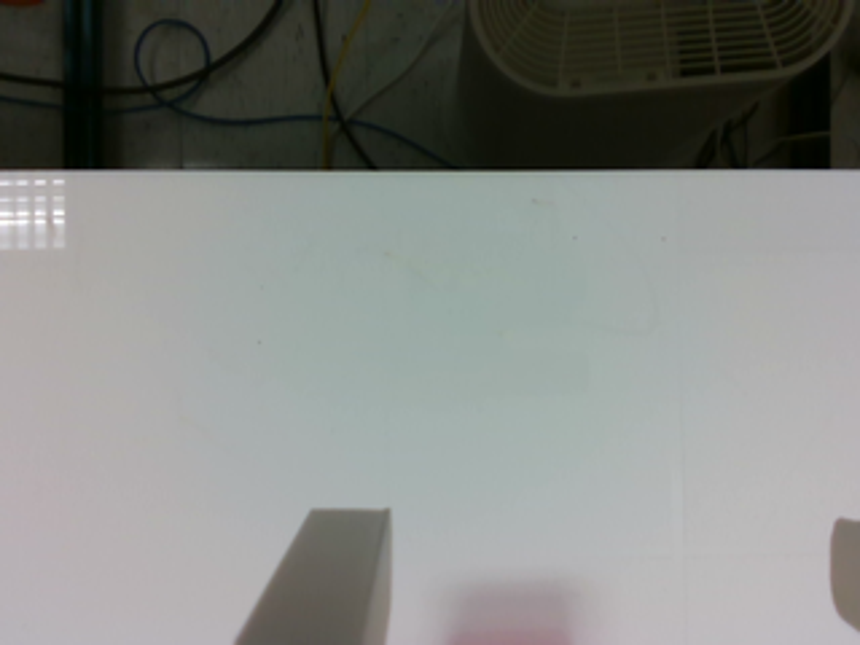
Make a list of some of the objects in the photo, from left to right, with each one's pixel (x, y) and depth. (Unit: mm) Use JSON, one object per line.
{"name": "black cable", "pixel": [251, 38], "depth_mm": 1282}
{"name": "beige plastic air purifier", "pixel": [541, 81], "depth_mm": 834}

